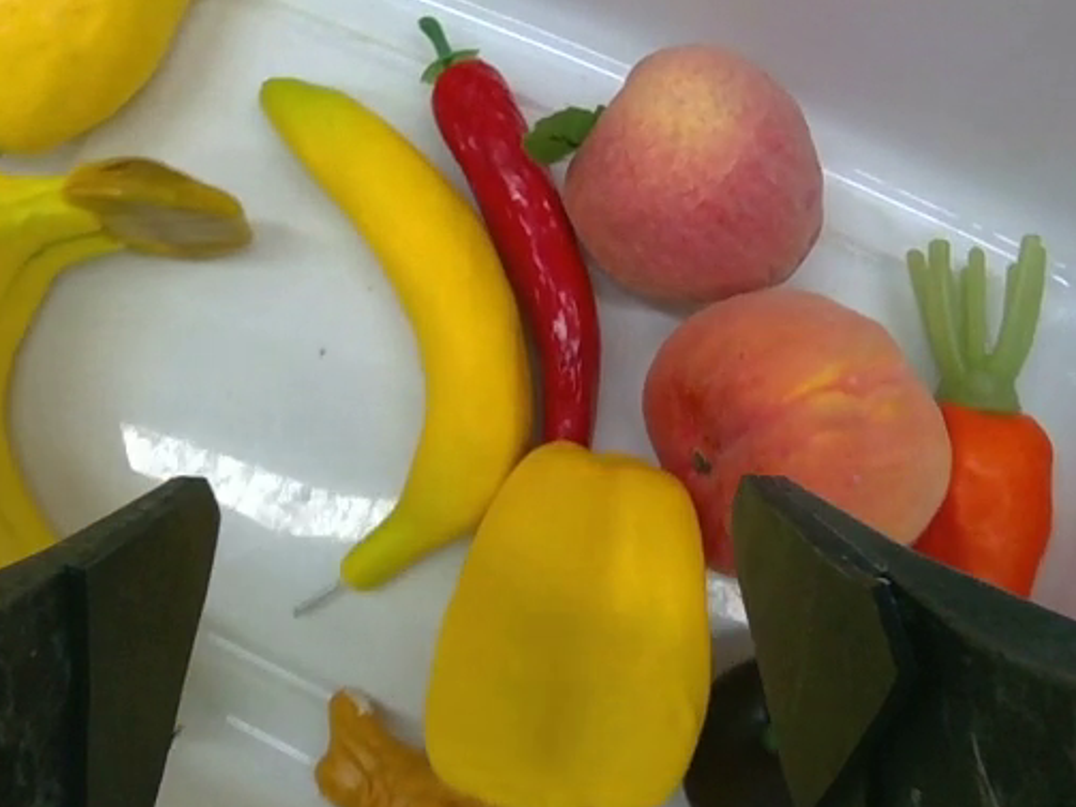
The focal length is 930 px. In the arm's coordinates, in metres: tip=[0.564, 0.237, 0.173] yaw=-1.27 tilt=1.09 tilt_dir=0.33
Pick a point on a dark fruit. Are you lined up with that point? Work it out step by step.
Dark fruit: at (747, 801)
Spot straight below the gripper: (501, 523)
Offset right in the image ≈ 0.058 m
Offset up in the image ≈ -0.066 m
Image right, in the arm's axes = (cos(yaw), sin(yaw)) = (cos(-1.27), sin(-1.27)) = (0.296, -0.955)
Image up, in the arm's axes = (-sin(yaw), cos(yaw)) = (0.955, 0.296)
Move = offset right × image right + offset up × image up = 0.058 × (0.296, -0.955) + (-0.066) × (0.955, 0.296) = (-0.046, -0.075) m
Target = tip + move = (0.564, 0.237) + (-0.046, -0.075) = (0.518, 0.162) m
Length of the move = √((-0.046)² + (-0.075)²) = 0.088 m
Lined up (within 0.02 m)? 0.088 ≥ 0.02, so no
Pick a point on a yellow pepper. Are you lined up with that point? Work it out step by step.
Yellow pepper: at (578, 630)
Spot straight below the gripper: (501, 523)
Offset right in the image ≈ 0.018 m
Offset up in the image ≈ -0.024 m
Image right, in the arm's axes = (cos(yaw), sin(yaw)) = (cos(-1.27), sin(-1.27)) = (0.296, -0.955)
Image up, in the arm's axes = (-sin(yaw), cos(yaw)) = (0.955, 0.296)
Move = offset right × image right + offset up × image up = 0.018 × (0.296, -0.955) + (-0.024) × (0.955, 0.296) = (-0.018, -0.024) m
Target = tip + move = (0.564, 0.237) + (-0.018, -0.024) = (0.546, 0.213) m
Length of the move = √((-0.018)² + (-0.024)²) = 0.030 m
Lined up (within 0.02 m)? 0.030 ≥ 0.02, so no
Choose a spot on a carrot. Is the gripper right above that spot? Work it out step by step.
Carrot: at (995, 469)
Spot straight below the gripper: (501, 523)
Offset right in the image ≈ 0.131 m
Offset up in the image ≈ 0.014 m
Image right, in the arm's axes = (cos(yaw), sin(yaw)) = (cos(-1.27), sin(-1.27)) = (0.296, -0.955)
Image up, in the arm's axes = (-sin(yaw), cos(yaw)) = (0.955, 0.296)
Move = offset right × image right + offset up × image up = 0.131 × (0.296, -0.955) + 0.014 × (0.955, 0.296) = (0.052, -0.121) m
Target = tip + move = (0.564, 0.237) + (0.052, -0.121) = (0.616, 0.116) m
Length of the move = √(0.052² + (-0.121)²) = 0.132 m
Lined up (within 0.02 m)? 0.132 ≥ 0.02, so no
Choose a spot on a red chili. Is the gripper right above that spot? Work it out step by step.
Red chili: at (525, 223)
Spot straight below the gripper: (501, 523)
Offset right in the image ≈ 0.006 m
Offset up in the image ≈ 0.087 m
Image right, in the arm's axes = (cos(yaw), sin(yaw)) = (cos(-1.27), sin(-1.27)) = (0.296, -0.955)
Image up, in the arm's axes = (-sin(yaw), cos(yaw)) = (0.955, 0.296)
Move = offset right × image right + offset up × image up = 0.006 × (0.296, -0.955) + 0.087 × (0.955, 0.296) = (0.085, 0.020) m
Target = tip + move = (0.564, 0.237) + (0.085, 0.020) = (0.649, 0.257) m
Length of the move = √(0.085² + 0.020²) = 0.087 m
Lined up (within 0.02 m)? 0.087 ≥ 0.02, so no
